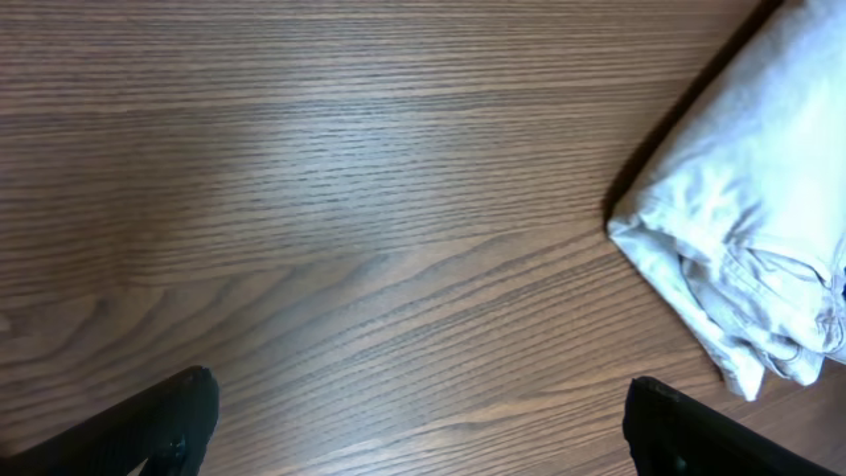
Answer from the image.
### What is the forward (approach-axis) distance from the jaw tips to the cloth at <727, 225>? Measure in meters.
0.211 m.

### Need the left-right offset of the cloth at <727, 225> wrt the fingertips. Measure in meters.
Right 0.220 m.

